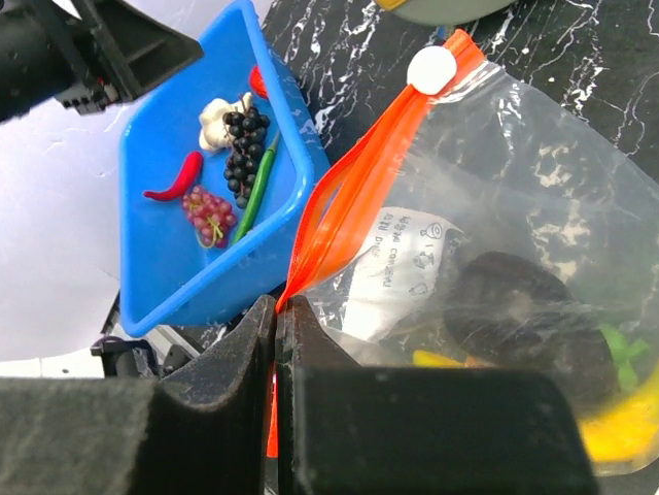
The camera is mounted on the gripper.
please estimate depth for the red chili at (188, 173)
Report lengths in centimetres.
Estimated at 73.0 cm.
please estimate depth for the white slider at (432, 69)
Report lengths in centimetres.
Estimated at 15.5 cm.
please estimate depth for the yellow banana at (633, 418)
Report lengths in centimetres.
Estimated at 28.9 cm.
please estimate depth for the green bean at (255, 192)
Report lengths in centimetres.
Estimated at 61.8 cm.
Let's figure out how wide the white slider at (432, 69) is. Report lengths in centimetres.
It measures about 1.7 cm.
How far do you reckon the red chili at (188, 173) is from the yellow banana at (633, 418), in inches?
It's about 25.3 in.
